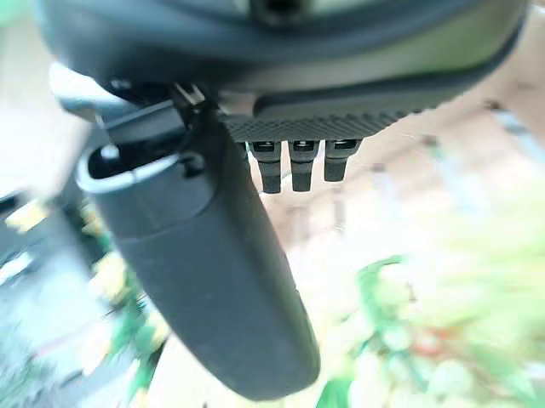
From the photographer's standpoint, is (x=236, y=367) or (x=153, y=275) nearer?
(x=153, y=275)

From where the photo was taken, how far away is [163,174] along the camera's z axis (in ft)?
0.17

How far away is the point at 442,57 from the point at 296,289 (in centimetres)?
7.3

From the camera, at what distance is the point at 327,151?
0.436 feet

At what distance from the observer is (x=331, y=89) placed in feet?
0.17

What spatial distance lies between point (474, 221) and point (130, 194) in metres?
0.29

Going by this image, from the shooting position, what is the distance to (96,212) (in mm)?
53

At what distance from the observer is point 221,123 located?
0.06m

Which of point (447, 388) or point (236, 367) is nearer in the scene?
point (236, 367)

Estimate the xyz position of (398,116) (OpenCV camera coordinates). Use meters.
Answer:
(0.028, -0.021, 0.057)

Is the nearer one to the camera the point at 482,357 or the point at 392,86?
the point at 392,86

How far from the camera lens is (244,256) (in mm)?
65

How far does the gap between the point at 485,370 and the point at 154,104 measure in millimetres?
259

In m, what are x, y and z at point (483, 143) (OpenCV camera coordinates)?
(0.218, -0.070, 0.265)

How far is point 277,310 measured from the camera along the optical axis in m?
0.08

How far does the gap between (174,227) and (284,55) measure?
0.133 feet

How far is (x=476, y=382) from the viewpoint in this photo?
0.593 feet

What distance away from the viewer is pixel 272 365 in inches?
3.41

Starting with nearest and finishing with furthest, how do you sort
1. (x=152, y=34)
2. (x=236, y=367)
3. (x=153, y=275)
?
(x=152, y=34) → (x=153, y=275) → (x=236, y=367)

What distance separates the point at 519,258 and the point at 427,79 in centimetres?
23.8

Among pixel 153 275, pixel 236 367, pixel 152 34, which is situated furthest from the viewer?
pixel 236 367

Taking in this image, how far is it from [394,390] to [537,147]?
0.24 m

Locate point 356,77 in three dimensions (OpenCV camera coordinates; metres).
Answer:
(0.016, -0.025, 0.049)
